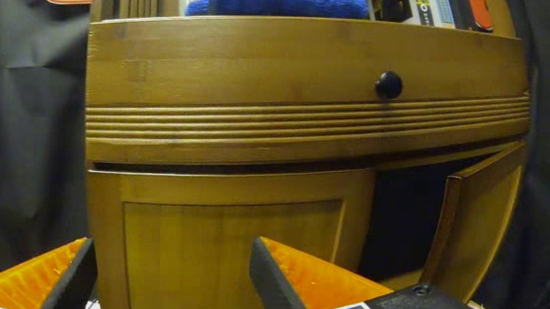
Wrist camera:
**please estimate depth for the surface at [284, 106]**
26.0 centimeters

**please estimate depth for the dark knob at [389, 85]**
26.5 centimeters

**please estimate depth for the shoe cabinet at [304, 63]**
25.7 centimeters

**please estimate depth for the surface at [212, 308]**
29.8 centimeters

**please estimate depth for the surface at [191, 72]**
24.1 centimeters

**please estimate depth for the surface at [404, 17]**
45.7 centimeters

